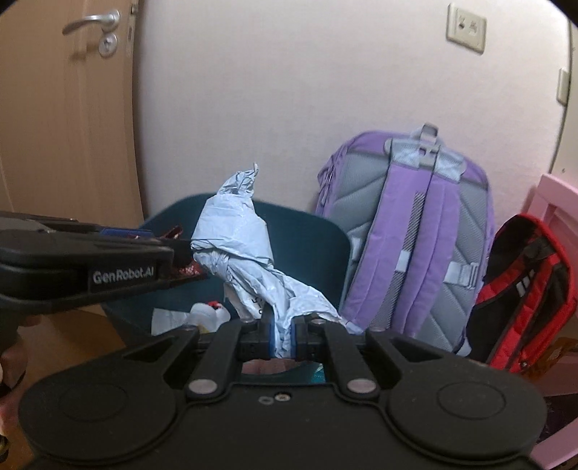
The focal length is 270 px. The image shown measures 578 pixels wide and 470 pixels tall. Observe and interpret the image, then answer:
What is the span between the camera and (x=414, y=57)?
0.35 metres

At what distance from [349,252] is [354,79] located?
13.89 inches

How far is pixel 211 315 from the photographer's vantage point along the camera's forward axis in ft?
1.19

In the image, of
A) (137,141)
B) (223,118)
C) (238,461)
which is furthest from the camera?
(137,141)

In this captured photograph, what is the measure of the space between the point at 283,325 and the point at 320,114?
45.8 cm

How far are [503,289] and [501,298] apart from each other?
18 mm

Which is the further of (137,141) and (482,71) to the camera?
(137,141)

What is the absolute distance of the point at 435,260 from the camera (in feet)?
1.19

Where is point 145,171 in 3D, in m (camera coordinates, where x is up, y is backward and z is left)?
(0.208, -0.641, 0.385)

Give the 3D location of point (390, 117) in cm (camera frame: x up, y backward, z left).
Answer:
(24.2, -43.2, -19.5)

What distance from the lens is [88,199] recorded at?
22.49 inches

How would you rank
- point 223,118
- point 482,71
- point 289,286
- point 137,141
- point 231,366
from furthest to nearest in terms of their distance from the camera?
point 137,141
point 223,118
point 482,71
point 289,286
point 231,366

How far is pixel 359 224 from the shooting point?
1.363 ft

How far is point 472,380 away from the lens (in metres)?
0.05

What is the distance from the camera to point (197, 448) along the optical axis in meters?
0.04

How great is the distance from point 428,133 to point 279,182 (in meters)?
0.32

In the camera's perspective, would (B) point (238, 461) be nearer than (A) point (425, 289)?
Yes

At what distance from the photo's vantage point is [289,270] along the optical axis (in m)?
0.36

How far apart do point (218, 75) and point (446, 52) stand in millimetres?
457

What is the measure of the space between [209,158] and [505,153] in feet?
2.13

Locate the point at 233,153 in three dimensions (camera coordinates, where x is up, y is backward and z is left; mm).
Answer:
(205, -559, 115)

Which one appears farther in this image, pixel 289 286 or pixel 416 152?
pixel 416 152

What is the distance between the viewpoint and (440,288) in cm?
38.2
